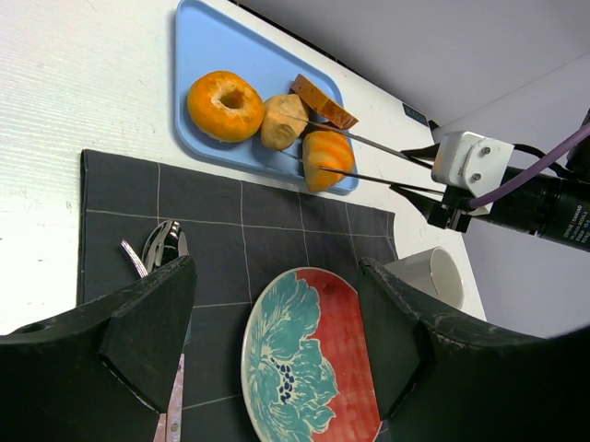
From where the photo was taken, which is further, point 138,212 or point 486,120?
point 486,120

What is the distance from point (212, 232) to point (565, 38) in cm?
77.1

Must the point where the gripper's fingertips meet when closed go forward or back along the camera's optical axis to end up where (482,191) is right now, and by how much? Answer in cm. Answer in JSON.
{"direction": "forward", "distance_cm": 12.7}

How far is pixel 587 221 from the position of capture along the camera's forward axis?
297 mm

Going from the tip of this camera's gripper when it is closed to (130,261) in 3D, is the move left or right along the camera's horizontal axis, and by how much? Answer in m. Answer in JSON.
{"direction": "left", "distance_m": 0.133}

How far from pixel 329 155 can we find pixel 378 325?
1.285 feet

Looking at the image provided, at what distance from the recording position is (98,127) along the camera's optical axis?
1.115 feet

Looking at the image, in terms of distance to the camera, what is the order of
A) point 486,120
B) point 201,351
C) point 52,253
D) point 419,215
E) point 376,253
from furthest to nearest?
point 486,120, point 419,215, point 376,253, point 201,351, point 52,253

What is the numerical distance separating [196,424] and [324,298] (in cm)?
19.9

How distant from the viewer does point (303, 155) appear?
499 millimetres

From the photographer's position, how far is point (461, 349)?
0.06 m

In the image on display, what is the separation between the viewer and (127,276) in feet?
1.02

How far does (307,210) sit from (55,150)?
0.971 ft

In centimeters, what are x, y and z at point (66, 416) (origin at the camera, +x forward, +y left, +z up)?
(6.6, 4.1, -3.6)

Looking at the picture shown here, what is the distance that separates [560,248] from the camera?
723 mm

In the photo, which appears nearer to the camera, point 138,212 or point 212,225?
point 138,212

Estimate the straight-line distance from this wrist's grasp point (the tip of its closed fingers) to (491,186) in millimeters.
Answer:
211

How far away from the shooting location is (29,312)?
0.26 metres

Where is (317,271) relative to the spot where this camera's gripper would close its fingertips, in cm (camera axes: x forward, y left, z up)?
(28.5, -4.1, -3.9)

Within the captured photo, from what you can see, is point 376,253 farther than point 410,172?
No

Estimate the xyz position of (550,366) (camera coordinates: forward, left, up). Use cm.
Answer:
(4.5, -3.3, -1.8)

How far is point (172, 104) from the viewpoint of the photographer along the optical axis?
0.41m

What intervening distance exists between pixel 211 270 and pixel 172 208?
7.3 centimetres

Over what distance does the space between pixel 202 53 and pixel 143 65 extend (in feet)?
0.29

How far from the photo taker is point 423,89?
2.650 ft

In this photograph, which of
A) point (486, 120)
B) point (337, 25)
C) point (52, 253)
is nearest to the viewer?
point (52, 253)

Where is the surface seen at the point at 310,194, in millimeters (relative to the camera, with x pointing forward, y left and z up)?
(515, -31, 42)
